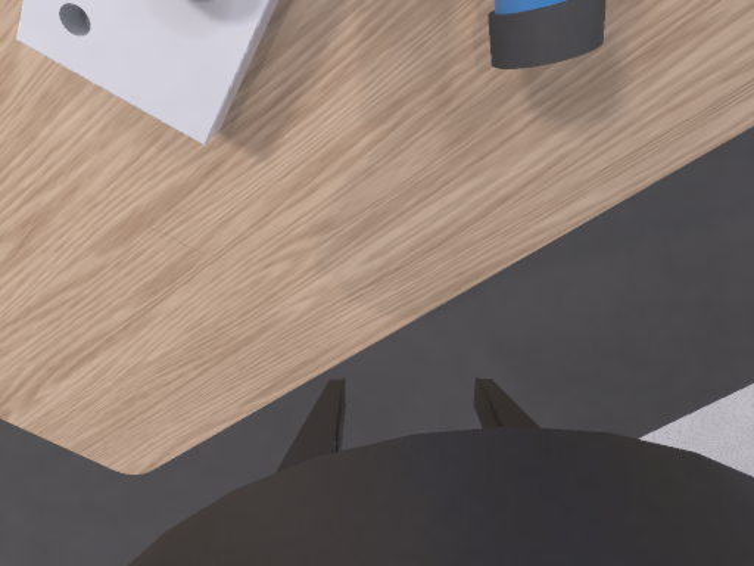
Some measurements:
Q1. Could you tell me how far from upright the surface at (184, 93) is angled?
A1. about 90 deg

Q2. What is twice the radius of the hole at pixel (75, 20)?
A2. about 0.3 inches

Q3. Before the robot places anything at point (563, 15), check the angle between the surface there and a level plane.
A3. about 6 deg

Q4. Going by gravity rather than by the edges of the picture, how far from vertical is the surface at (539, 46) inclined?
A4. about 63 deg

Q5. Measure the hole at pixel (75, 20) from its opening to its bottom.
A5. about 0.5 inches

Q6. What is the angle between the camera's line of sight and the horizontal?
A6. about 54 deg

